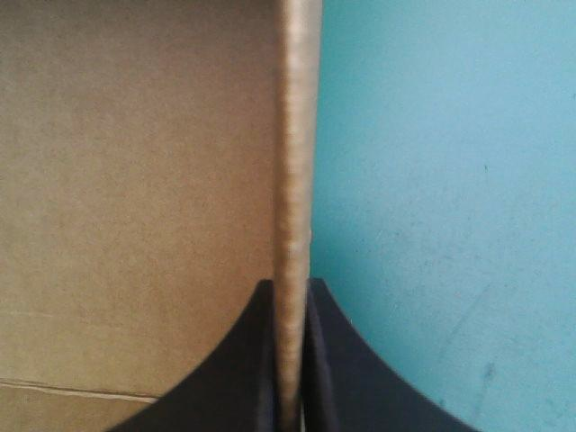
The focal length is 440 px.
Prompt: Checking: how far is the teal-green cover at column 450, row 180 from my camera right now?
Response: About 34.9 cm

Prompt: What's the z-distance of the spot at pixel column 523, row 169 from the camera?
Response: About 34.0 cm

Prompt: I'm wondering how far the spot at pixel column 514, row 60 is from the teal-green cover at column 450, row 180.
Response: About 11.6 cm

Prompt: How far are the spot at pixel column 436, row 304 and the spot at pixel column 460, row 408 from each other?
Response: About 6.8 cm

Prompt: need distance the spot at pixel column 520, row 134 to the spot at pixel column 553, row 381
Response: About 17.8 cm

